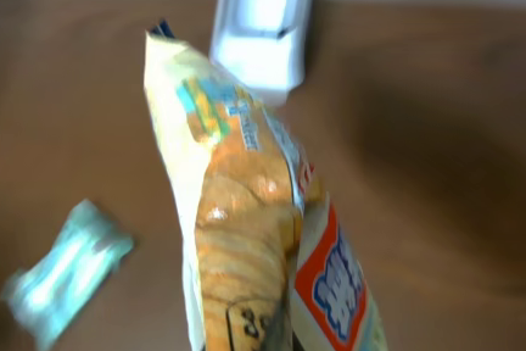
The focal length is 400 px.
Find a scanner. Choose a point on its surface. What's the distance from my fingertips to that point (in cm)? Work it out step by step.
Where the fingertips would meet: pixel (242, 349), depth ≈ 9.5 cm
Scanner: pixel (259, 29), depth ≈ 39.4 cm
Forward = object depth - fingertip depth = 39.4 - 9.5 = 29.9 cm
Right of the fingertips ≈ 1.7 cm
Down from the fingertips ≈ -20.9 cm
Distance = √(forward² + right² + down²) = √(29.9² + 1.7² + (-20.9)²) = 36.5 cm
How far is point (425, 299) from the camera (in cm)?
35.7
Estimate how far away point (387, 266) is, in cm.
37.2
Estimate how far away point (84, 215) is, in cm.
44.9
